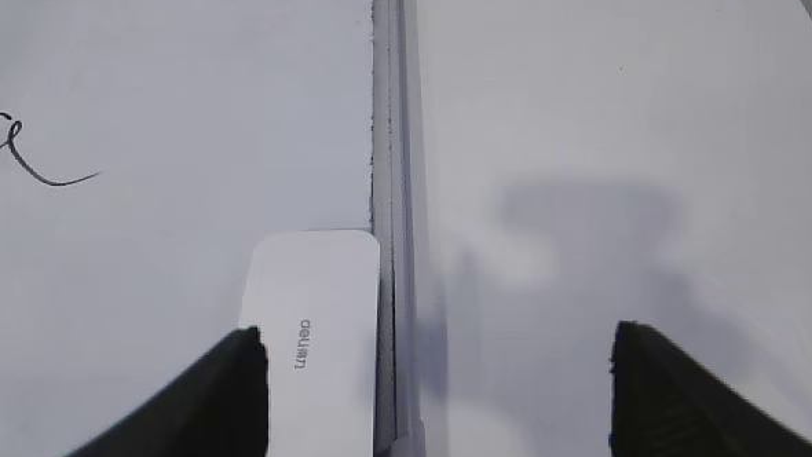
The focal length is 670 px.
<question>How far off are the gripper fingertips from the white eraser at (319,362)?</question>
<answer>Roughly 0.171 m.</answer>
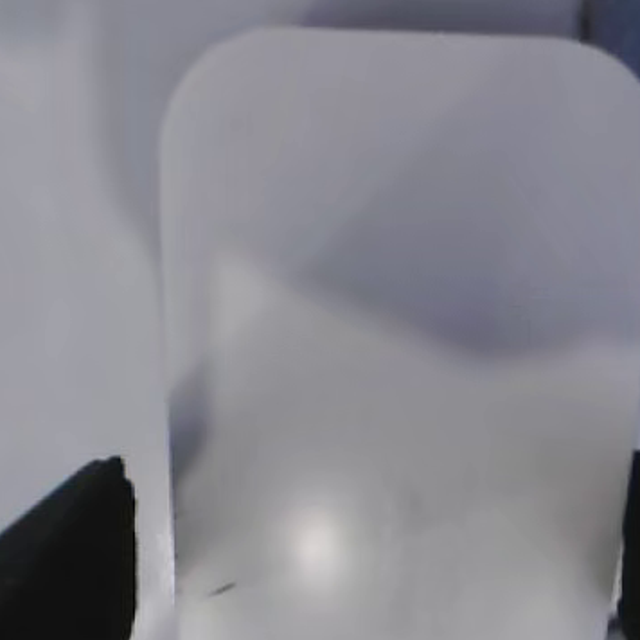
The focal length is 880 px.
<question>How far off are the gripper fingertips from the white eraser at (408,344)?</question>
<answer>Roughly 0.026 m.</answer>
